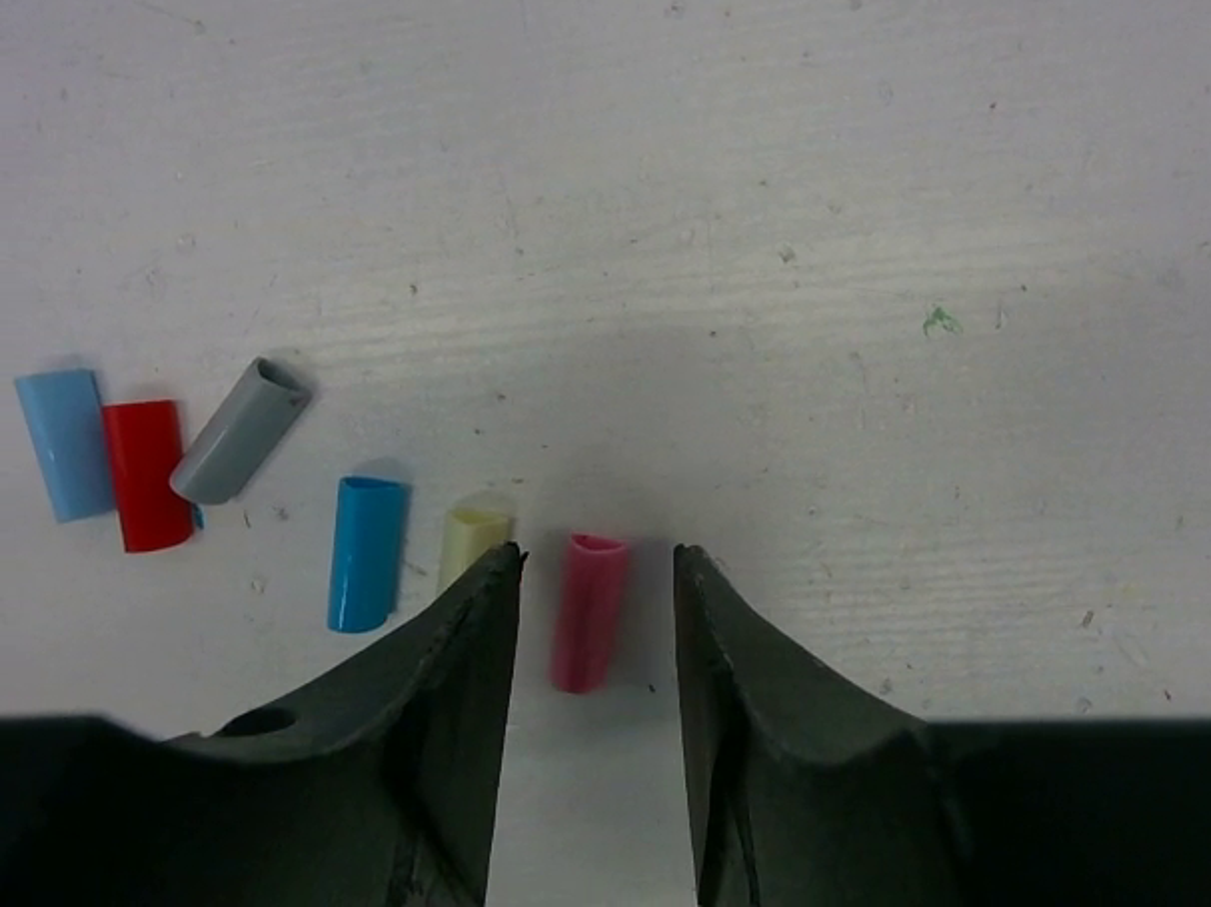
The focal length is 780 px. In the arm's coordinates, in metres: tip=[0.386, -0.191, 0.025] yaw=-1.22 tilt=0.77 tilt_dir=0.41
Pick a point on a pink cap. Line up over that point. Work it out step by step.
Pink cap: at (592, 558)
Where the gripper would land: (611, 555)
Gap right in the picture ≈ -0.004 m
Gap up in the picture ≈ -0.001 m
Picture right, in the arm's axes = (cos(yaw), sin(yaw)) = (cos(-1.22), sin(-1.22)) = (0.344, -0.939)
Picture up, in the arm's axes = (-sin(yaw), cos(yaw)) = (0.939, 0.344)
Move = gap right * picture right + gap up * picture up = -0.004 * (0.344, -0.939) + (-0.001) * (0.939, 0.344) = (-0.002, 0.003) m
Goal = tip + move = (0.386, -0.191) + (-0.002, 0.003) = (0.384, -0.188) m
Distance to move = sqrt((-0.002)^2 + 0.003^2) = 0.004 m
Lined up already (within 0.02 m)? 0.004 < 0.02, so yes
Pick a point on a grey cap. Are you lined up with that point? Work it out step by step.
Grey cap: at (268, 398)
Where the gripper would land: (611, 555)
Gap right in the picture ≈ -0.068 m
Gap up in the picture ≈ 0.030 m
Picture right, in the arm's axes = (cos(yaw), sin(yaw)) = (cos(-1.22), sin(-1.22)) = (0.344, -0.939)
Picture up, in the arm's axes = (-sin(yaw), cos(yaw)) = (0.939, 0.344)
Move = gap right * picture right + gap up * picture up = -0.068 * (0.344, -0.939) + 0.030 * (0.939, 0.344) = (0.005, 0.074) m
Goal = tip + move = (0.386, -0.191) + (0.005, 0.074) = (0.391, -0.117) m
Distance to move = sqrt(0.005^2 + 0.074^2) = 0.074 m
Lined up (within 0.02 m)? 0.074 >= 0.02, so no
